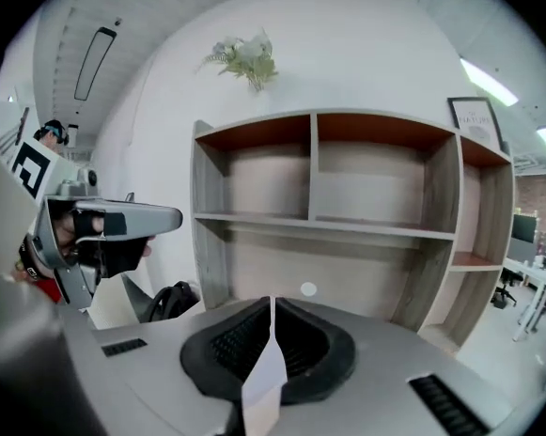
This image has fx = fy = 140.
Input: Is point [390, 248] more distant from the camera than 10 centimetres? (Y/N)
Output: Y
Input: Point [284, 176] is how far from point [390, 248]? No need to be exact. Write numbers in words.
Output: thirty-seven centimetres
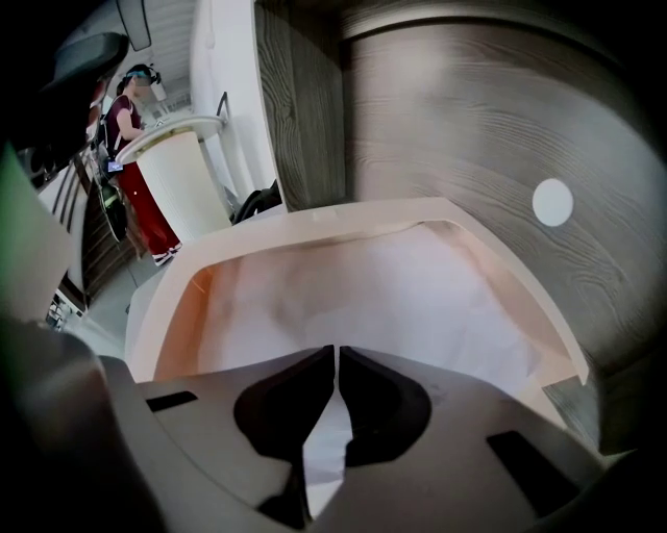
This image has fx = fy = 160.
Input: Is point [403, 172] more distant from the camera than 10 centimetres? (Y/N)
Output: Y
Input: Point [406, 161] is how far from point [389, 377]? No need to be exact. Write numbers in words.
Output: twenty-six centimetres
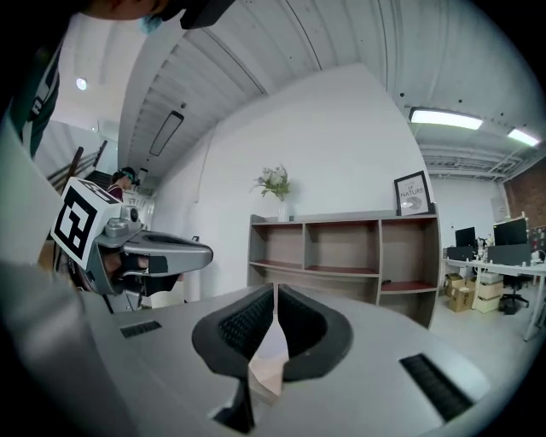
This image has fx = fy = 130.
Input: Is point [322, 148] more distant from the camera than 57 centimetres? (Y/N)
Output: Y
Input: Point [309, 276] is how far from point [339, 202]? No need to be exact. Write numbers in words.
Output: forty-six centimetres
